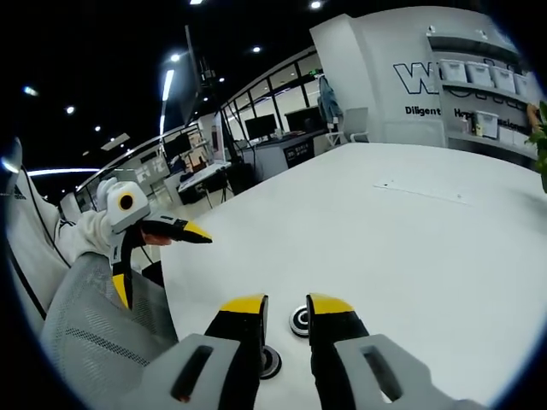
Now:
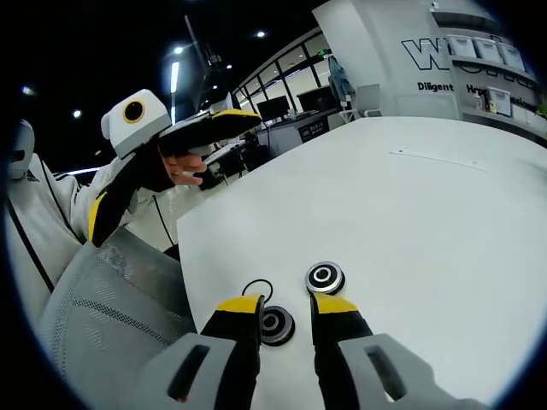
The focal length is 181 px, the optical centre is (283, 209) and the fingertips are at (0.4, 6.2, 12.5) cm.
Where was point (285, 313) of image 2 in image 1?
[273, 352]
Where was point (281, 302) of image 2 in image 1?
[269, 340]
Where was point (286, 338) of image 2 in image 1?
[275, 372]
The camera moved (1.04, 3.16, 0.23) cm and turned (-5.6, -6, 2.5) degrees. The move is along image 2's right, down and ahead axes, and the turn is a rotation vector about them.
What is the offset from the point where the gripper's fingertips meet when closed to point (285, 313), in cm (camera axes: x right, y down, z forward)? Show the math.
Match in image 1: (273, 352)
Lens distortion: too large to triangulate
Estimated depth ≈ 15.7 cm
Right of the camera ≈ 0.3 cm
Down from the camera ≈ 10.3 cm
From the fingertips = (right, down, depth) − fingertips = (0.3, 10.3, 15.7) − (0.4, 6.2, 12.5) = (-0.1, 4.1, 3.2) cm
Between the fingers? no
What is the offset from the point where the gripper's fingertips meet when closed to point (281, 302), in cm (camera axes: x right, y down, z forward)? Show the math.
Match in image 1: (269, 340)
Lens distortion: too large to triangulate
Estimated depth ≈ 18.9 cm
Right of the camera ≈ -0.2 cm
Down from the camera ≈ 10.7 cm
From the fingertips = (right, down, depth) − fingertips = (-0.2, 10.7, 18.9) − (0.4, 6.2, 12.5) = (-0.6, 4.5, 6.4) cm
Between the fingers? no
